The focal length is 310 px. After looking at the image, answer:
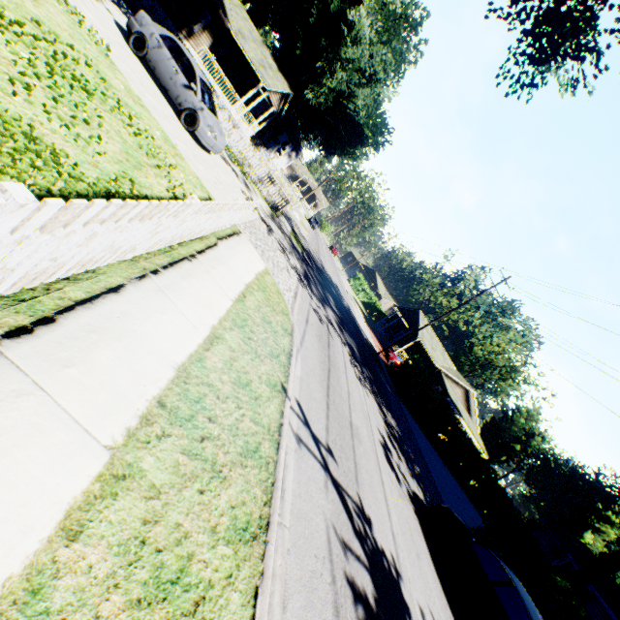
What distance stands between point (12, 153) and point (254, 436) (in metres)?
4.36

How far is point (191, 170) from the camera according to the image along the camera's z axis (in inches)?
367

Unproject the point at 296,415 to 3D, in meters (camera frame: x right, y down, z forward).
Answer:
(-0.26, 2.09, 6.17)

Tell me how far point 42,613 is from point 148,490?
0.91m

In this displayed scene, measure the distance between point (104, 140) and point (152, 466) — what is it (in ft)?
18.7

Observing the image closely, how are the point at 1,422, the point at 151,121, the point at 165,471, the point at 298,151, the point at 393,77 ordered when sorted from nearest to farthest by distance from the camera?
1. the point at 1,422
2. the point at 165,471
3. the point at 151,121
4. the point at 393,77
5. the point at 298,151

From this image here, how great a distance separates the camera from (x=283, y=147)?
4888 cm

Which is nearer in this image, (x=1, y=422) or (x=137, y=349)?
(x=1, y=422)

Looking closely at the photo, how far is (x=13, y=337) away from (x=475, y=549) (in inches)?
459

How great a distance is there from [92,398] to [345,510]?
491cm

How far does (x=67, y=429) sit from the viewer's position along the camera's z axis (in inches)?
90.1

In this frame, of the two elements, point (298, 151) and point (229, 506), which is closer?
point (229, 506)

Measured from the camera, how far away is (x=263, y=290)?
846cm

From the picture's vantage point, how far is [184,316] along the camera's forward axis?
4457mm

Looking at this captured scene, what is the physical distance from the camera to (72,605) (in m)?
1.79

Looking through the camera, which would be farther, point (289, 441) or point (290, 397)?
point (290, 397)

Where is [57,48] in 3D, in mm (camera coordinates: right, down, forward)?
(-4862, -5030, 5973)

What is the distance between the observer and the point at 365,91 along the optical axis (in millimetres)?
32844

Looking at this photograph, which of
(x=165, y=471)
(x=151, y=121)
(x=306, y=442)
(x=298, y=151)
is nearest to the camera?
(x=165, y=471)

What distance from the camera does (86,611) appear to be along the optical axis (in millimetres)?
1827

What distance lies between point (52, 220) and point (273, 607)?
3959 millimetres

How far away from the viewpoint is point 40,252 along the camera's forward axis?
2164 mm

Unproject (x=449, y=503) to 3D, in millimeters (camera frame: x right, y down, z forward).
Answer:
(7406, 10296, 16516)
